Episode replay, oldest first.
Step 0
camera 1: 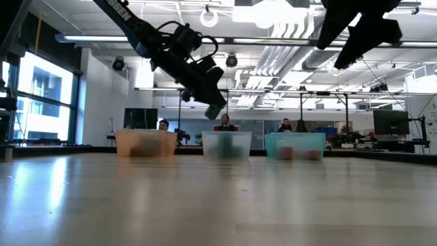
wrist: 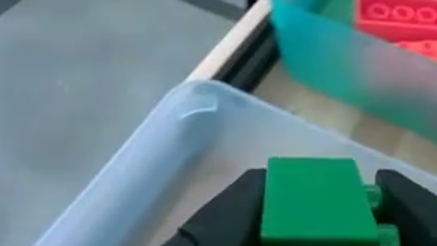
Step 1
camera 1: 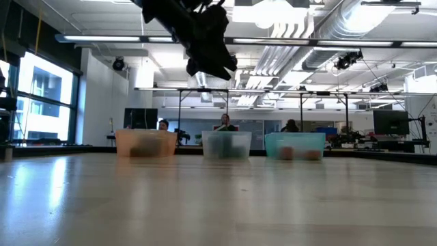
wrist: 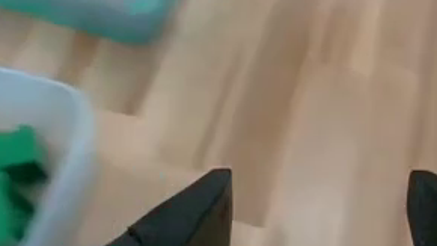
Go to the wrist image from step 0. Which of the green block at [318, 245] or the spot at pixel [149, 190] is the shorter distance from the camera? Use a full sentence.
Comparing the green block at [318, 245] with the spot at pixel [149, 190], the nearer to the camera is the green block at [318, 245].
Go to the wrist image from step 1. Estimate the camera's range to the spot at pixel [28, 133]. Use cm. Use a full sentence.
The spot at pixel [28, 133] appears at a camera distance of 26.4cm.
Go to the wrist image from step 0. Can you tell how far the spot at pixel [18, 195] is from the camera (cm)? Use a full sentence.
The photo places the spot at pixel [18, 195] at a depth of 128.2cm.
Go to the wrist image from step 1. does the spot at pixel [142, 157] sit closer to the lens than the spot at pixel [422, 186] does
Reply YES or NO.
NO.
